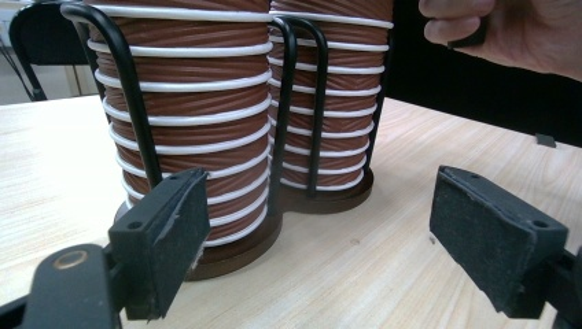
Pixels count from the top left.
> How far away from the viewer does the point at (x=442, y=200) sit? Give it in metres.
0.092 m
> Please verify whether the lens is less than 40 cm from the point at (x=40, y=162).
yes
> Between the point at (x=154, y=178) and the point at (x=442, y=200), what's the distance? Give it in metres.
0.117 m
